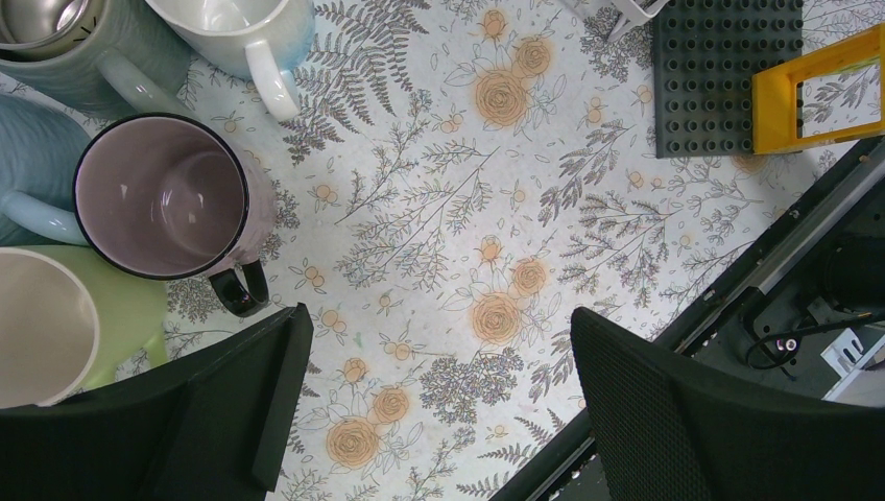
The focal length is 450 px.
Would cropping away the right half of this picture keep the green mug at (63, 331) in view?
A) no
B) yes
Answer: B) yes
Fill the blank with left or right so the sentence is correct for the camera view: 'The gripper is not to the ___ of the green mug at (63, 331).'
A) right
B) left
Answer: B) left
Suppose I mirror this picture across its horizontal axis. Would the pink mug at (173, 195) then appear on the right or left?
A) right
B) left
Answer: B) left
